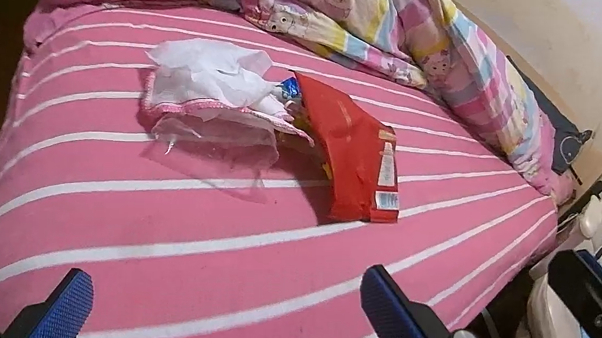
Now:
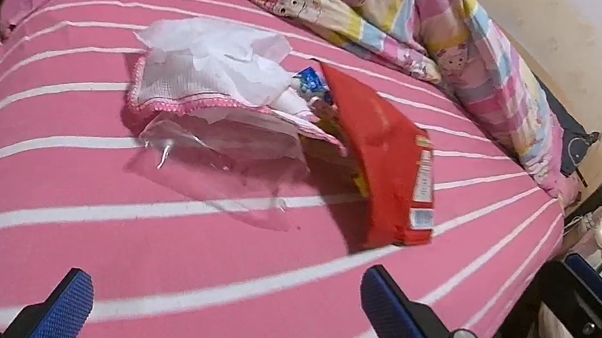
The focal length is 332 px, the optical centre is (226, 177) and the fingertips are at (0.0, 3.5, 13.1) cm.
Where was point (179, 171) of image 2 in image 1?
[182, 157]
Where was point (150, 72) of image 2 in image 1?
[159, 83]
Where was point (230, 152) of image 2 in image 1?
[222, 144]
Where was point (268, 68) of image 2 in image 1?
[251, 79]
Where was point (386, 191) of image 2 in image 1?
[349, 175]
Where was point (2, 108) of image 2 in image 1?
[39, 111]
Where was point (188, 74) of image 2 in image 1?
[188, 84]
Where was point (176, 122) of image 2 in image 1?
[179, 120]
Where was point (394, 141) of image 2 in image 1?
[356, 134]
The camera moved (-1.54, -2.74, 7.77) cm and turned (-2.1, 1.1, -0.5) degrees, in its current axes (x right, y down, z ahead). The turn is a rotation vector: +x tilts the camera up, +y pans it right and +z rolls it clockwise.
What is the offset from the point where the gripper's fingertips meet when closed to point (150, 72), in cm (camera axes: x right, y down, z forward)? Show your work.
Same point in image 1: (159, 83)
Lens distortion: small
Corrected for the turn = (159, 83) rotated by (2.1, -1.1, 0.5) degrees = (152, 69)
Shift in y = 69 - 72 = -3 px, too small to triangulate
Depth by eye ~ 25.7 cm
Right of the camera ~ -6.2 cm
Down from the camera ~ -8.7 cm
From the fingertips = (right, down, depth) - fingertips = (-6.2, -8.7, 25.7) - (0.0, 3.5, 13.1) = (-6.2, -12.2, 12.6) cm
Between the fingers? no
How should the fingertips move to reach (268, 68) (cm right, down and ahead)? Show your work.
Same point in image 1: (251, 79)
Lens distortion: too large to triangulate
Depth by eye ~ 29.5 cm
Right of the camera ~ 3.9 cm
Down from the camera ~ -10.2 cm
From the fingertips = (right, down, depth) - fingertips = (3.9, -10.2, 29.5) - (0.0, 3.5, 13.1) = (3.9, -13.7, 16.4) cm
Between the fingers? no
